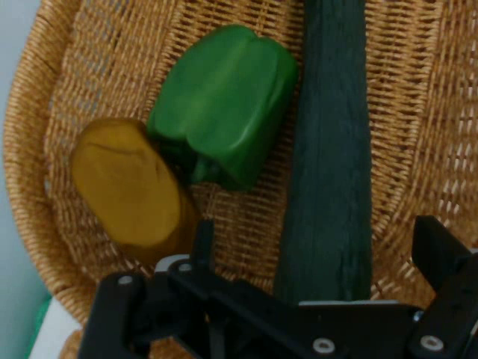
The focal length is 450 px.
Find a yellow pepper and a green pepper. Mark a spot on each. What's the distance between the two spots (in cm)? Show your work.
Yellow pepper: at (131, 187), depth ≈ 22.6 cm
Green pepper: at (223, 104), depth ≈ 22.7 cm
Difference in the image plane ≈ 6.2 cm
Depth difference = 22.7 - 22.6 = 0.1 cm
Distance = √(difference in the image plane² + depth difference²) = √(6.2² + 0.1²) = 6.2 cm
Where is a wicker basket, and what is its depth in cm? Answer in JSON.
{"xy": [418, 112], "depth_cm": 27.6}
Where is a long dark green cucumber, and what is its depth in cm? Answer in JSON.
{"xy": [328, 173], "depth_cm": 20.0}
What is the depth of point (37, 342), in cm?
30.3
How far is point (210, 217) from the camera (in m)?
0.278
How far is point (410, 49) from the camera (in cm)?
28.6
